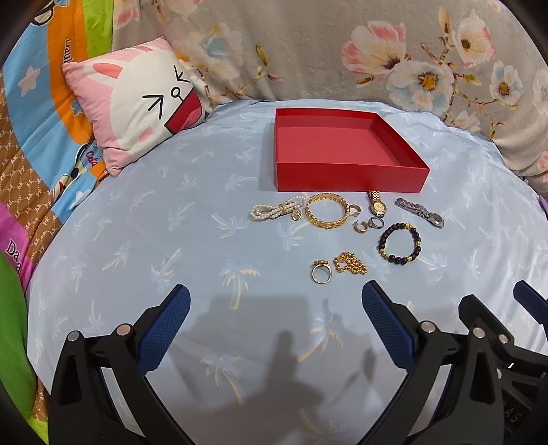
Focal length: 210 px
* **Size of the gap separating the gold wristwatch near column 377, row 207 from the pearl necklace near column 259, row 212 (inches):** 3.7
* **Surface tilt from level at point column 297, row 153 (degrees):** 1
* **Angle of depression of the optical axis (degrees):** 48
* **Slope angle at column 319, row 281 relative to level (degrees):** 0
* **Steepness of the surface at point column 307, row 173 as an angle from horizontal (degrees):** 90
